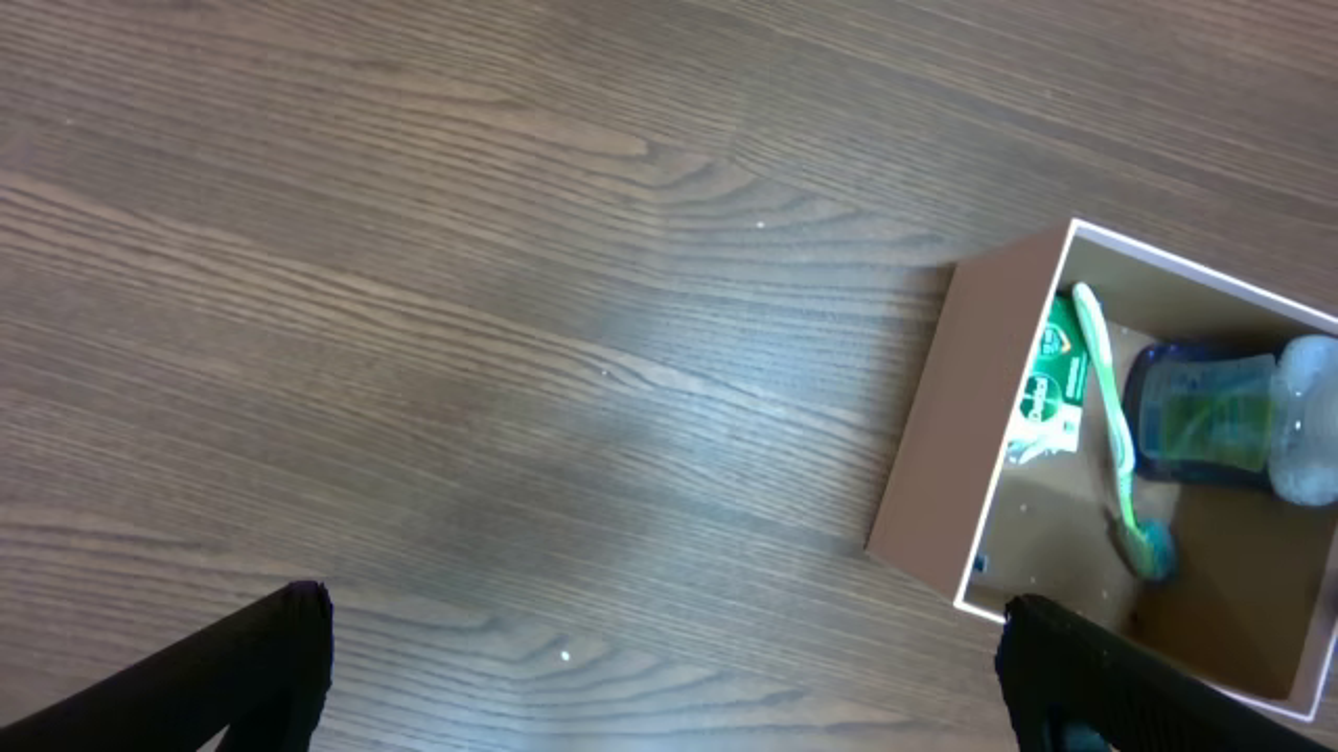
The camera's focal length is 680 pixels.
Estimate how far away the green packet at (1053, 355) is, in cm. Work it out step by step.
Real span ≈ 8.9 cm
Edge pixels: (1040, 453), (1061, 298)
Span in the image = √((1061 - 1040)² + (453 - 298)²) = 156 px
Depth = focal length × real span / span in the image = 680 × 8.9 / 156 = 38.8 cm
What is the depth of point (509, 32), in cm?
38.9
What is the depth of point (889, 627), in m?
0.400
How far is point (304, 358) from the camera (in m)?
0.372
